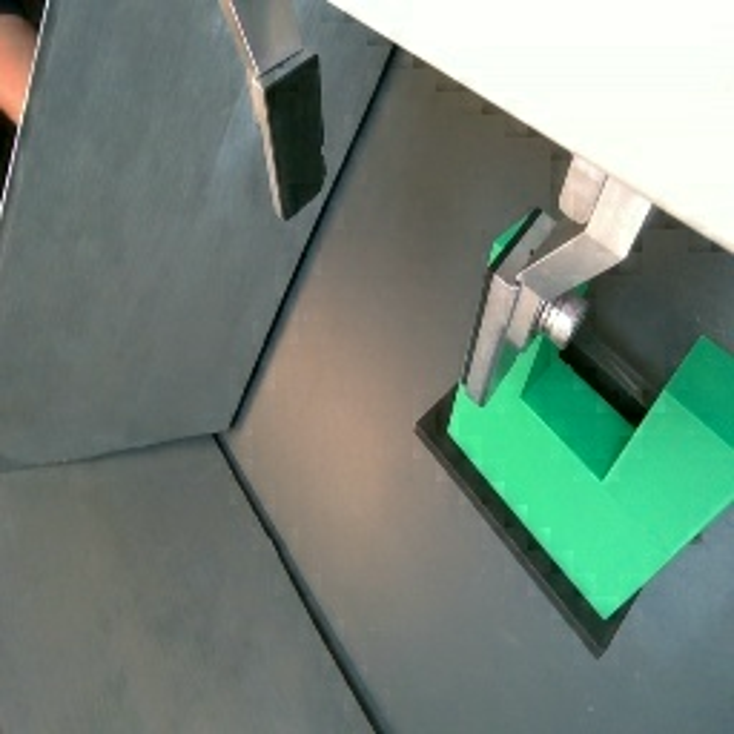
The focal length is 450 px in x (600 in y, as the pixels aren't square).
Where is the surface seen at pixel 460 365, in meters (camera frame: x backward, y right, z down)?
(-0.280, 0.063, 0.000)

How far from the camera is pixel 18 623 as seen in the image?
33.5 centimetres

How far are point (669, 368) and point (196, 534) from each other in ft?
1.099

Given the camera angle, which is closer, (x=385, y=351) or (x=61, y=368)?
(x=385, y=351)

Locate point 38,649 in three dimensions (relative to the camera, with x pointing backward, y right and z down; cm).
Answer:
(-32.6, -23.5, 15.6)

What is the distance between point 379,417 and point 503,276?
21.8 cm

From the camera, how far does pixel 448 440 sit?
249 millimetres

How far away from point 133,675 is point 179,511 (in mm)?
93

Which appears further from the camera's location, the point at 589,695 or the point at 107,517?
the point at 107,517

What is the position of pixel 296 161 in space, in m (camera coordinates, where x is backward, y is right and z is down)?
(-0.156, -0.022, -0.054)

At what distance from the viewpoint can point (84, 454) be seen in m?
0.392

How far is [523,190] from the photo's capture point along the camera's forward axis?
0.261m

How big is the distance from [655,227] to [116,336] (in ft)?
1.233

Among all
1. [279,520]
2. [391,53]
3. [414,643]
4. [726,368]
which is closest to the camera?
[726,368]

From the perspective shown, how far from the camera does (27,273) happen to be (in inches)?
13.64

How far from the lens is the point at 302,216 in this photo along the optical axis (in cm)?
33.8

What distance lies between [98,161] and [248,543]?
0.244 meters

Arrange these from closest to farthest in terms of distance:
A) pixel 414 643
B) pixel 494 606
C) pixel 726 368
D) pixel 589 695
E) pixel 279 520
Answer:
pixel 726 368
pixel 589 695
pixel 494 606
pixel 414 643
pixel 279 520

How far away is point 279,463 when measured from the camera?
1.195 ft

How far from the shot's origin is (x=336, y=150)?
1.067 ft

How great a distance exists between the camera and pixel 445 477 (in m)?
0.283

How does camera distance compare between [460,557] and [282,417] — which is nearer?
[460,557]

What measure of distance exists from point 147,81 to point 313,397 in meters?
0.205
